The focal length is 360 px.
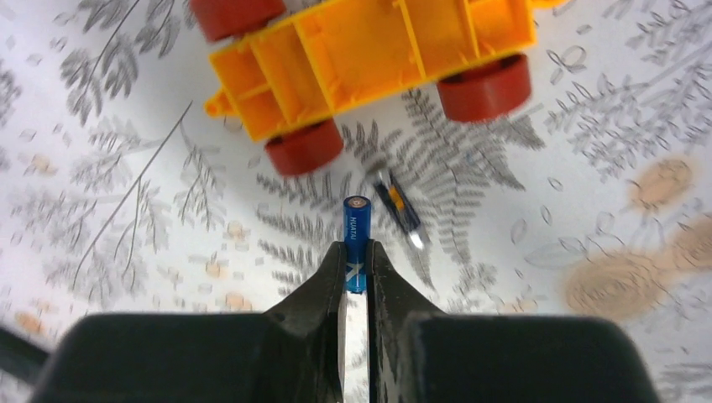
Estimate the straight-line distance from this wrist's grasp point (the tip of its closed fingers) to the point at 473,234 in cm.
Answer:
5.5

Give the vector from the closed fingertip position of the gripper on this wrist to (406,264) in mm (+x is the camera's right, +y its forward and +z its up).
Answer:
(24, 29, -11)

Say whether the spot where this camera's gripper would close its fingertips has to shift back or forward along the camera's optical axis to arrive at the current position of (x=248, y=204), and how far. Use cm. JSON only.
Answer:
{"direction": "forward", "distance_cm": 2.3}

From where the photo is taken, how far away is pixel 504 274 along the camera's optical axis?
17.4cm

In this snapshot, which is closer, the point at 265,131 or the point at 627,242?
the point at 265,131

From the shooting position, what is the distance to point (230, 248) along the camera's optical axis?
189 mm

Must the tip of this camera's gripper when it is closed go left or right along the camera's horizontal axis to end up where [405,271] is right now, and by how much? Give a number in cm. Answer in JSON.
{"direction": "right", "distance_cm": 2.4}

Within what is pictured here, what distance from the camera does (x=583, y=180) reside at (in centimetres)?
14.5

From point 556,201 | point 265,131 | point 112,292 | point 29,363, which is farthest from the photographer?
point 29,363

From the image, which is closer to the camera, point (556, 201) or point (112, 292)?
point (556, 201)

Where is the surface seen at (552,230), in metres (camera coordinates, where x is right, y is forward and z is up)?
(0.084, 0.158, -0.011)

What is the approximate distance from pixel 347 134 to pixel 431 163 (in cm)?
3.6

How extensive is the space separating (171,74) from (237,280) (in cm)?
11.0

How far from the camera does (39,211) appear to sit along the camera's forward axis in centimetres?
19.4

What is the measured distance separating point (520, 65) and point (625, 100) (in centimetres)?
5.6

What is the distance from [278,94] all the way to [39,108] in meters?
0.124

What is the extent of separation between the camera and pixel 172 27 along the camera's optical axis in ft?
0.444

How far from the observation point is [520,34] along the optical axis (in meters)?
0.101

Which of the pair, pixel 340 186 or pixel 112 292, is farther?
pixel 112 292

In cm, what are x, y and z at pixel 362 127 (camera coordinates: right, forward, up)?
(0.1, 14.6, 3.1)

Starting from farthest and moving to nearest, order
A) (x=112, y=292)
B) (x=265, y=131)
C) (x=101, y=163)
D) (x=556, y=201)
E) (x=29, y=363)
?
(x=29, y=363), (x=112, y=292), (x=101, y=163), (x=556, y=201), (x=265, y=131)

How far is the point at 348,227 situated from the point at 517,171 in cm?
7.2

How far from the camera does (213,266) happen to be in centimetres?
19.7

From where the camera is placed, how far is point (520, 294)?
17.8 cm

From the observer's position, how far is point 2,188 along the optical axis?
0.618 ft

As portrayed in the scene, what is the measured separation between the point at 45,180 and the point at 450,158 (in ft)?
0.653

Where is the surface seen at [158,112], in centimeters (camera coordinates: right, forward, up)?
(-8.6, 15.4, 4.0)
